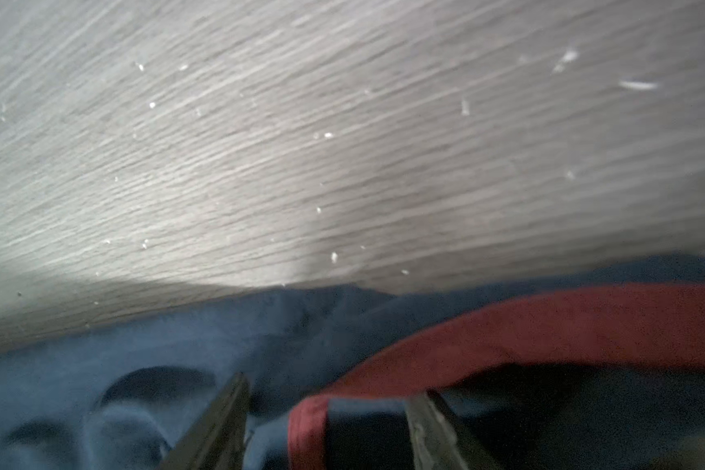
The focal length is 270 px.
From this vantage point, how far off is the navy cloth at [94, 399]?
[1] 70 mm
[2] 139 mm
[2] 139 mm
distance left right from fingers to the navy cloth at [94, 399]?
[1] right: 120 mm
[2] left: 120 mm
[2] left: 120 mm
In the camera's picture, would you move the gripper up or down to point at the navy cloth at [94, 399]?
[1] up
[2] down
[2] down
